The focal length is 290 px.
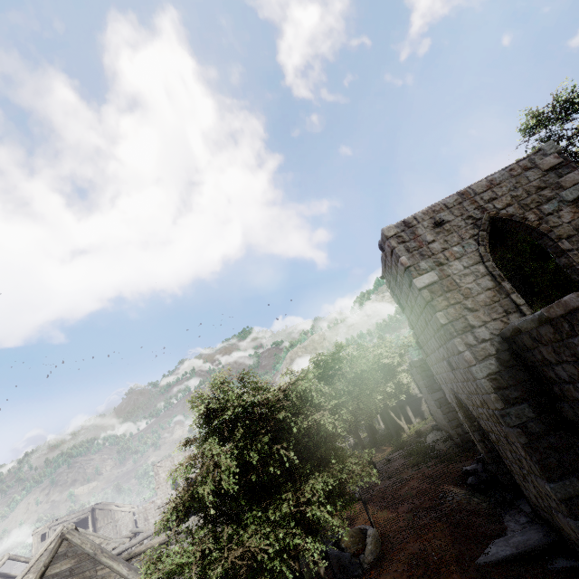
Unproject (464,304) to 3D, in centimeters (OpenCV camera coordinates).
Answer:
(517, 44, 855)

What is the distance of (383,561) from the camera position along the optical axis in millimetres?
9859

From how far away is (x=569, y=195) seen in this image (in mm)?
8602

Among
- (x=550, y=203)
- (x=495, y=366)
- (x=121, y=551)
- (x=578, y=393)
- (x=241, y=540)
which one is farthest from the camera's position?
(x=121, y=551)

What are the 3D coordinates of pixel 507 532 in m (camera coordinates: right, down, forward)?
(6.82, 7.58, 9.03)

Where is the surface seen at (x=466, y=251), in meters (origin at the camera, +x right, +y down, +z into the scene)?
(5.51, -1.17, 9.02)

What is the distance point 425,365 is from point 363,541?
993 cm

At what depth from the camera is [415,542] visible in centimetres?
973

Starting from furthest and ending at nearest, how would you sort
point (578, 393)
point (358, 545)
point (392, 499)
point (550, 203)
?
point (392, 499)
point (358, 545)
point (550, 203)
point (578, 393)

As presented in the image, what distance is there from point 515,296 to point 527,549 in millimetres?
7022

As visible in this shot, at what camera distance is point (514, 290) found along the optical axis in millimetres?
8305

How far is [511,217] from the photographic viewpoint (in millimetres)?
8922

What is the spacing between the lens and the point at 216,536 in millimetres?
6473

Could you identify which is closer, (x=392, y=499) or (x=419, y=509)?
(x=419, y=509)

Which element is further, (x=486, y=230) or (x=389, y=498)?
(x=389, y=498)

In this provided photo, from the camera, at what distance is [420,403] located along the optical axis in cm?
3169

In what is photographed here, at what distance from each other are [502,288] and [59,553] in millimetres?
21507

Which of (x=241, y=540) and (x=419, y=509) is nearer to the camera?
(x=241, y=540)

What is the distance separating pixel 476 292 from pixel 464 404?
183 inches

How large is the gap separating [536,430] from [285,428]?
6.25 m

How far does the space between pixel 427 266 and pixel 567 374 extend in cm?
428

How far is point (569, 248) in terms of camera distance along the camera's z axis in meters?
8.16

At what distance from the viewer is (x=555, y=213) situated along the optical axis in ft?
28.3
